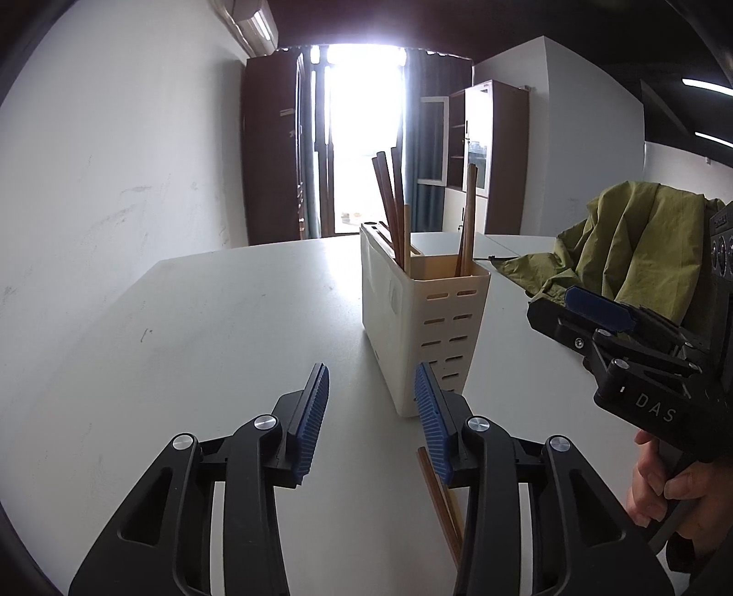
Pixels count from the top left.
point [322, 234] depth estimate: 3.405 metres
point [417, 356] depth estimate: 0.246 metres
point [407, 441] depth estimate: 0.266 metres
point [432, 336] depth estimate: 0.239 metres
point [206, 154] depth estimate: 1.215 metres
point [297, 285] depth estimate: 0.586 metres
